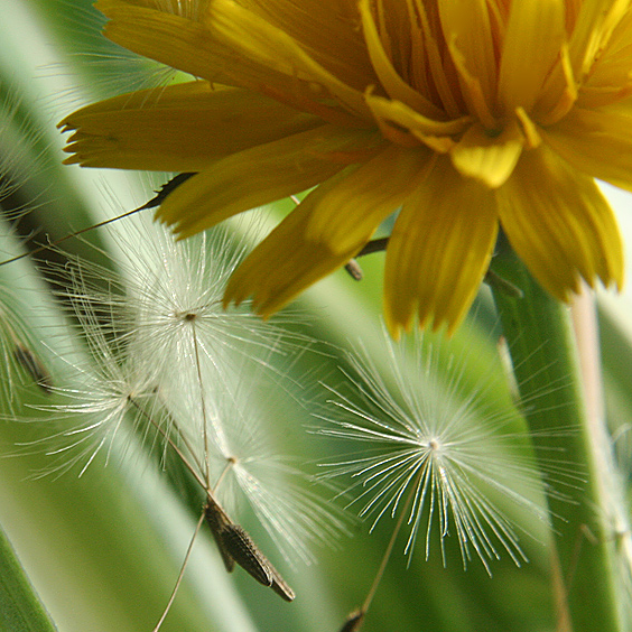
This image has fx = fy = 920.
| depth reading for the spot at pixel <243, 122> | 0.042 meters |
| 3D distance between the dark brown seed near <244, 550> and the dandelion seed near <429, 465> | 0.012 meters |
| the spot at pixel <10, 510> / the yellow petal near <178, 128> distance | 0.025 meters |
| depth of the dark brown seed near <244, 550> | 0.045 meters |
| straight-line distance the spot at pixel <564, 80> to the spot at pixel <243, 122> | 0.013 meters |
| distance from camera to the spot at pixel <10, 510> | 0.055 meters |
